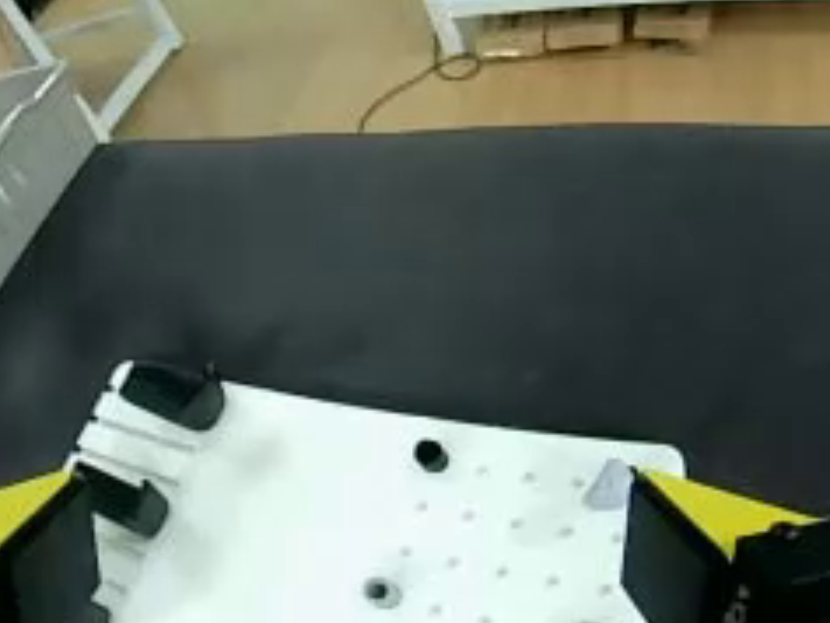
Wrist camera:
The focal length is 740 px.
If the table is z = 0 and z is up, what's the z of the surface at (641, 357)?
roughly 0 millimetres
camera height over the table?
roughly 271 millimetres
